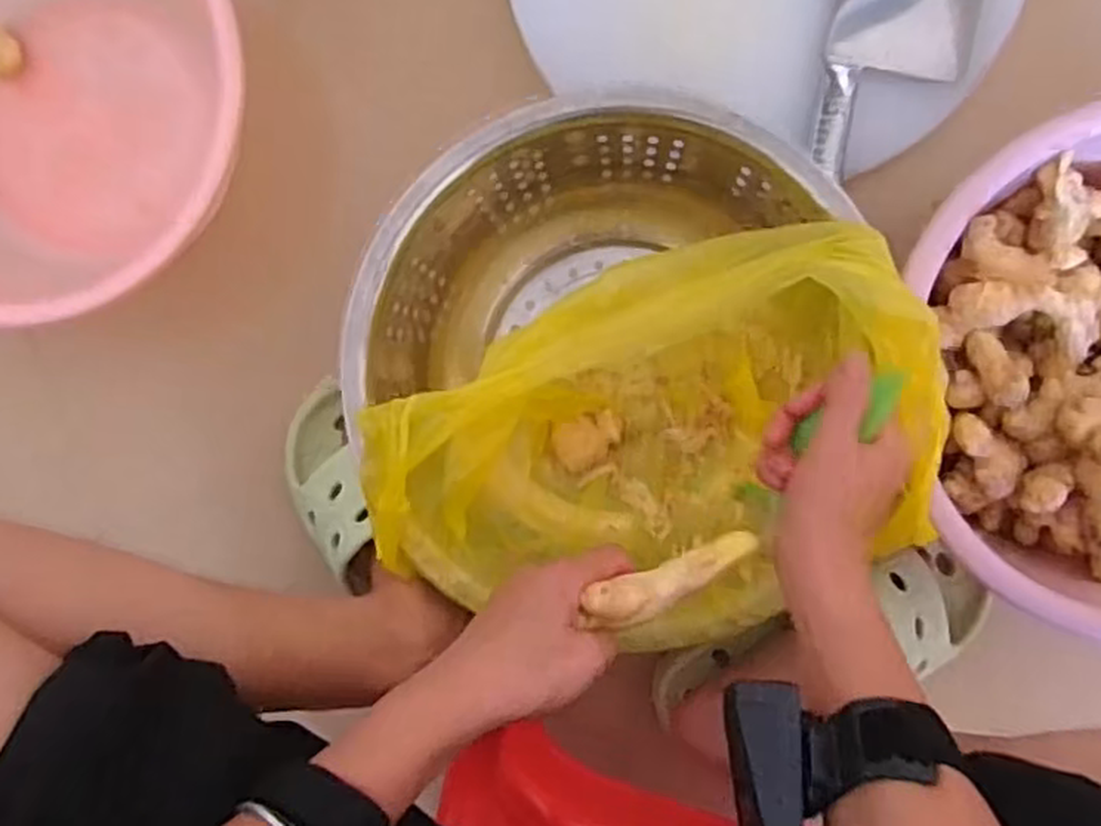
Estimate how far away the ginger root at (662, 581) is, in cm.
44.1
